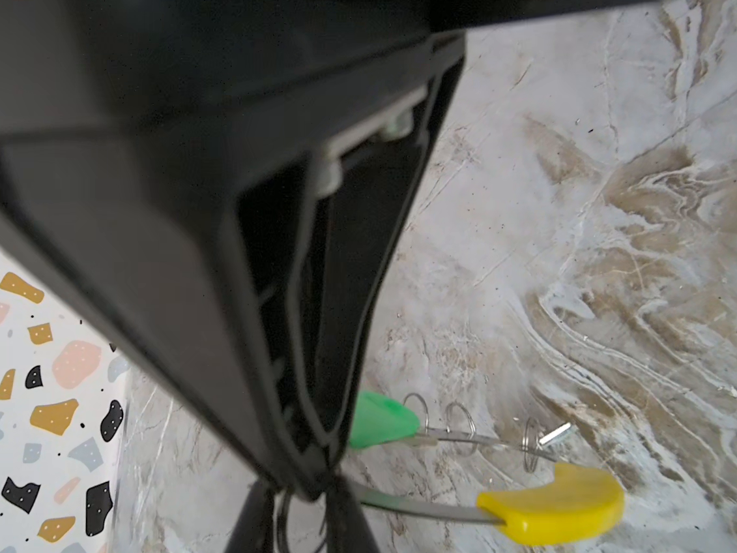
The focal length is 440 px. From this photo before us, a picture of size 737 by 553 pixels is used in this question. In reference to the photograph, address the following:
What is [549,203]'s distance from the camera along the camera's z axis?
311 mm

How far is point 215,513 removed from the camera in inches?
16.56

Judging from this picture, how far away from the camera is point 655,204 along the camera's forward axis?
282 millimetres

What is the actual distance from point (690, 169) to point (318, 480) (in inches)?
11.16

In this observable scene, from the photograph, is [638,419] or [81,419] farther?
[81,419]

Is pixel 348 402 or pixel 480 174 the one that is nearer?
pixel 348 402

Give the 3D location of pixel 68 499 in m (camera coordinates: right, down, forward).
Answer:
(-0.374, 0.259, 0.499)

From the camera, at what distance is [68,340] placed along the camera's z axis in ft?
1.685

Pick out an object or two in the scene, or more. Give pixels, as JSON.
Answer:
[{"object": "oblong plastic key tag", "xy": [380, 420]}, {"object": "thin grey metal keyring", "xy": [424, 507]}, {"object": "bright yellow sleeve", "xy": [553, 505]}]

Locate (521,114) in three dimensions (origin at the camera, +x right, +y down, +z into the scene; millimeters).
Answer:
(106, -109, 331)

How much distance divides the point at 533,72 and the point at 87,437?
2.025 ft

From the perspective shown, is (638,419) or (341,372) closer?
(341,372)

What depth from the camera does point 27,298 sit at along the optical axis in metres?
0.477

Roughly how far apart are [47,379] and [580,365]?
1.850 ft

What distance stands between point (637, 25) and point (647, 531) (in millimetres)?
275

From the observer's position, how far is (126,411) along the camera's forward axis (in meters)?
0.557

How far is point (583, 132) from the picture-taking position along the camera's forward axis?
0.308m

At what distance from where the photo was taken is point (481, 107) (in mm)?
348
